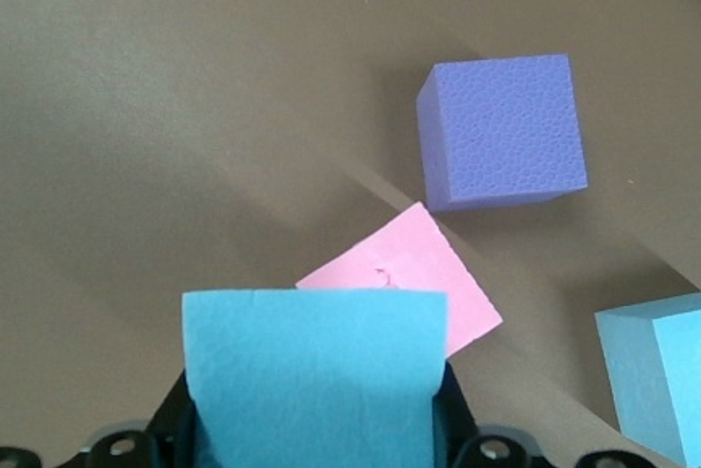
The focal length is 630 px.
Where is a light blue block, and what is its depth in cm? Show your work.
Position in the image: (313, 405)
Opposite edges: (197, 422), (433, 424)
Apparent span = √((433 − 197)² + (424 − 422)²) = 236 px
Actual span ≈ 5.0 cm
Depth = focal length × actual span ÷ apparent span = 630 × 5.0 ÷ 236 = 13.3 cm
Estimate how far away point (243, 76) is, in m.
0.329
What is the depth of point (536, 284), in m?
0.319
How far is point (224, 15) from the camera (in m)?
0.334
